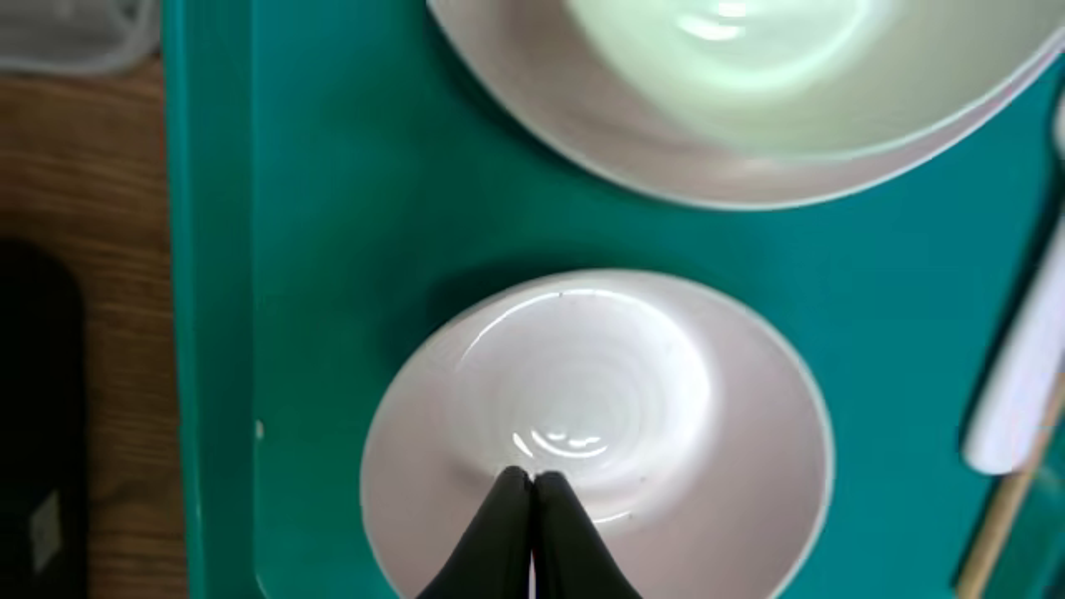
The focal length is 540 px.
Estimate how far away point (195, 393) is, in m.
0.159
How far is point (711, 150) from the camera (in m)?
0.144
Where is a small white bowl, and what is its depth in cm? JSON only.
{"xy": [666, 418], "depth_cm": 17.7}
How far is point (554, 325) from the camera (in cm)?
16.6
